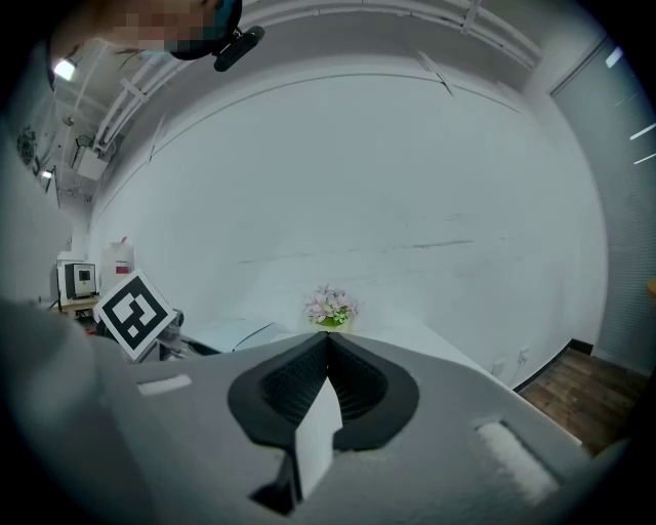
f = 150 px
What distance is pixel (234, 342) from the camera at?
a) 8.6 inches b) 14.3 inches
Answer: b
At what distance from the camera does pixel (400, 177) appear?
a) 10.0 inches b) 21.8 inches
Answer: b
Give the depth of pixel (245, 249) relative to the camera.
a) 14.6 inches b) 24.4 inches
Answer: b
